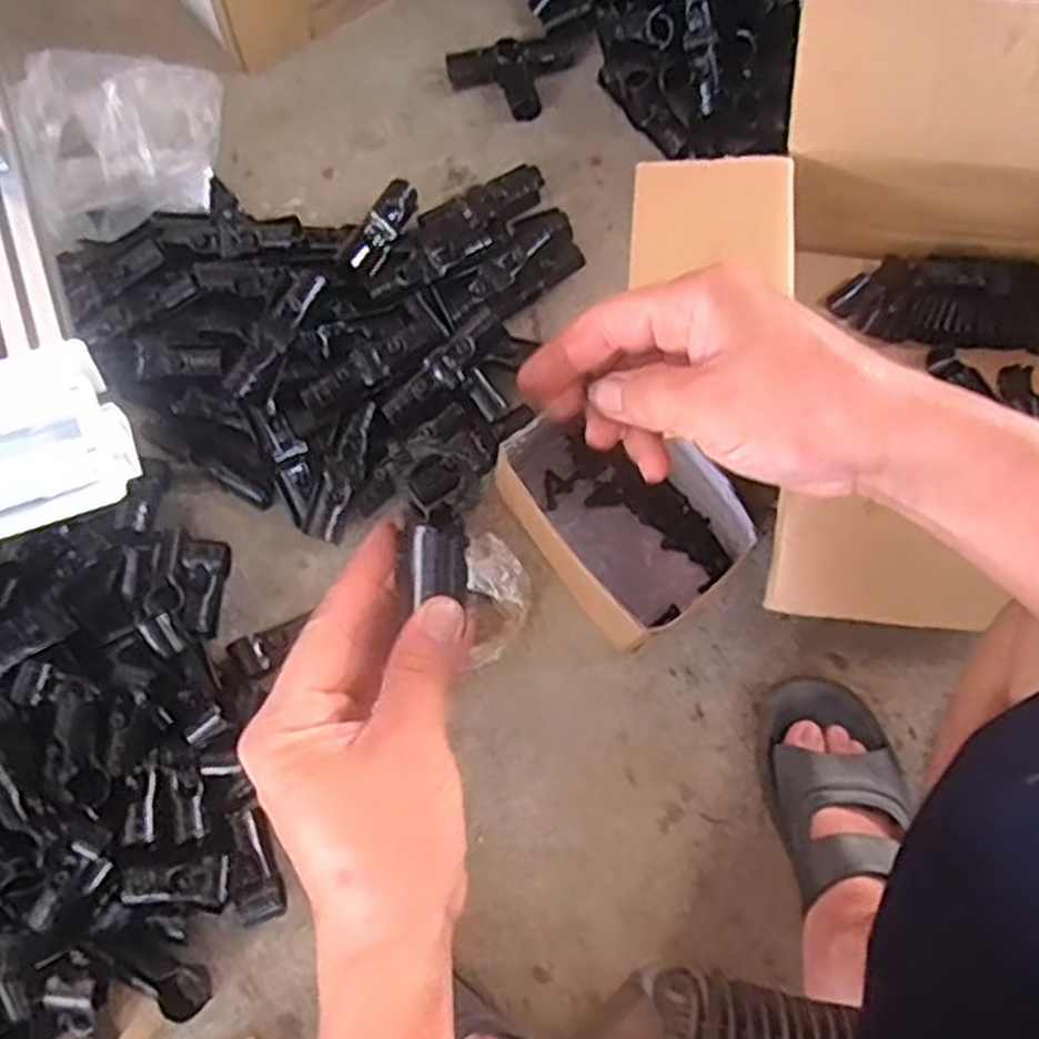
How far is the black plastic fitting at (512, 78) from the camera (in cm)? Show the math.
Endpoints: (445, 63), (574, 63)
True size ~ 13.6 cm
Size in pixels = 574 - 445 = 129 px
Focal length ~ 880 px
Distance = focal length * true size / size in pixels = 880 * 13.6 / 129 = 92.8 cm
